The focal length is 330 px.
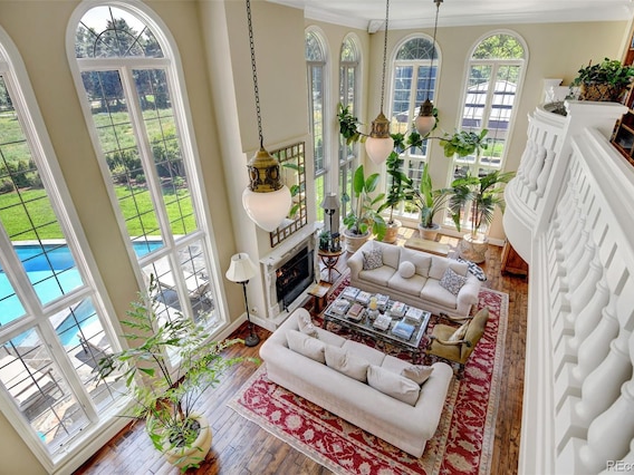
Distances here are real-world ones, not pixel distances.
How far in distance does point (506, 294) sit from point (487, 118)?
3882mm

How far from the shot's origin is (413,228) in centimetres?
915

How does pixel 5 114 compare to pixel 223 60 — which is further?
pixel 223 60

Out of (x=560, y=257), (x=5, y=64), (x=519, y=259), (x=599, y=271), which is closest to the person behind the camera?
(x=599, y=271)

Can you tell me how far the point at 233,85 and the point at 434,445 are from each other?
16.5 ft

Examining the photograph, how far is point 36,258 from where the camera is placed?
125 inches

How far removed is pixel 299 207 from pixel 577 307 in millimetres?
4677

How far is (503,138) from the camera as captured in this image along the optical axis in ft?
23.9

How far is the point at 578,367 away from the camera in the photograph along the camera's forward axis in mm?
1129

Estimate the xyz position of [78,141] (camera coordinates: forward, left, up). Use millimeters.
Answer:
(3227, 2303, 933)

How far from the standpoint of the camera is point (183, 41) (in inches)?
154

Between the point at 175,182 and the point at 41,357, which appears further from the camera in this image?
the point at 175,182

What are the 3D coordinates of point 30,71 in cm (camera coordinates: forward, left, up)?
(282, 241, 140)

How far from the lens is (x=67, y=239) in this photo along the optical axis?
337 centimetres

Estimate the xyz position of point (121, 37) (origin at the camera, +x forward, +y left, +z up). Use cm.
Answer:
(348, 204, 209)

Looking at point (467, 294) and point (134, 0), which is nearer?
point (134, 0)

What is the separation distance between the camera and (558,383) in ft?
4.22

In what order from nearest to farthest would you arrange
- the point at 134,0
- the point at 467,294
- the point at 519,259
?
the point at 134,0 → the point at 467,294 → the point at 519,259

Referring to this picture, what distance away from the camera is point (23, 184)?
3042 millimetres

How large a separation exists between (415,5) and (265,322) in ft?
19.0

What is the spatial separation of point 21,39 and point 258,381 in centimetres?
456

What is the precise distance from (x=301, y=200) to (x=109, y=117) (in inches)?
121

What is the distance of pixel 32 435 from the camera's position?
3293 millimetres
